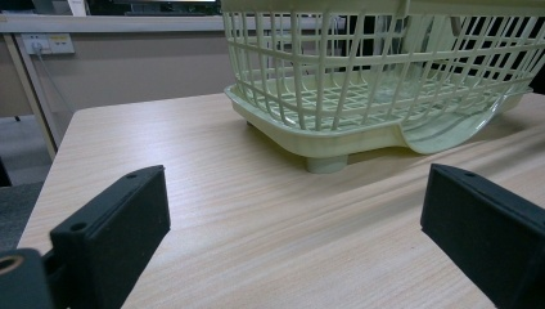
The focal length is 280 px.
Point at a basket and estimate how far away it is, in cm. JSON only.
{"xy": [359, 97], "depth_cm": 43.6}
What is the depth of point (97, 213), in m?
0.06
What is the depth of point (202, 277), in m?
0.16
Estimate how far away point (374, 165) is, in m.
0.28
